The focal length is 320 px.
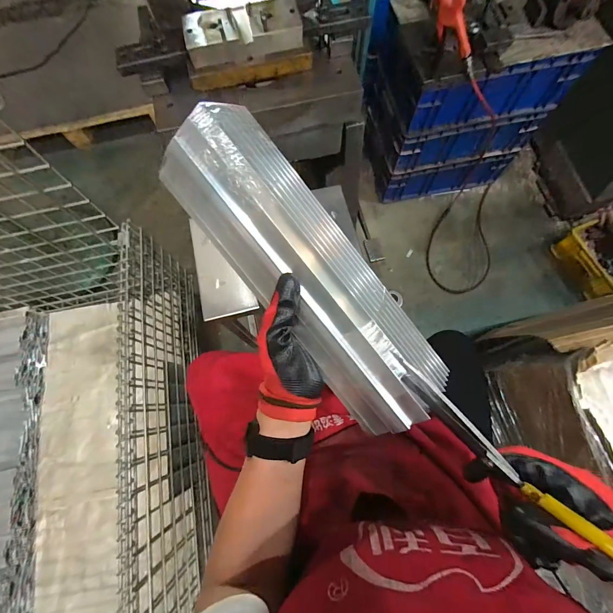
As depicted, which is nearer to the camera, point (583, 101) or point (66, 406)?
point (66, 406)

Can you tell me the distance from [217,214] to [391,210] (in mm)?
1076

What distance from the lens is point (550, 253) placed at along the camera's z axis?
3.780 feet

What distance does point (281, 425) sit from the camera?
0.307 meters

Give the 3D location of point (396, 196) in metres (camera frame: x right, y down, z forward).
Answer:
(0.339, -0.414, 1.185)

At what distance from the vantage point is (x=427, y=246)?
1194mm

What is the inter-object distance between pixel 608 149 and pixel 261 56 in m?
1.150

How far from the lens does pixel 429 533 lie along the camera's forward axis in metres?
0.248

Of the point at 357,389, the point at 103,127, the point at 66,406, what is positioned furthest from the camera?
the point at 103,127

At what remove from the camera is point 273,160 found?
287 millimetres

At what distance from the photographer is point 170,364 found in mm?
782

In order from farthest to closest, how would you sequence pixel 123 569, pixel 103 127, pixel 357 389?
pixel 103 127 > pixel 123 569 > pixel 357 389

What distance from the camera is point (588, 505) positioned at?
236mm

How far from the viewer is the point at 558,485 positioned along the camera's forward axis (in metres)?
0.248

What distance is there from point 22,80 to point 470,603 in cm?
178.8

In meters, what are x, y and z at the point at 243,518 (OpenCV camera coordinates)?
(-0.059, 0.198, 0.294)

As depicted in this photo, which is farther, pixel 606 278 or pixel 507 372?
pixel 606 278

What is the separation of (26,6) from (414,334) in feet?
6.357

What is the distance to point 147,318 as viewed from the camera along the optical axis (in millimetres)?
748

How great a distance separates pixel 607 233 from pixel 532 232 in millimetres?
210

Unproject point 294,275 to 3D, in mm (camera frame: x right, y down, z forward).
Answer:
(-10, -28, 282)

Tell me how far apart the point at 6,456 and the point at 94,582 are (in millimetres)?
634

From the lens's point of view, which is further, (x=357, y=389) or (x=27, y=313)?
(x=27, y=313)
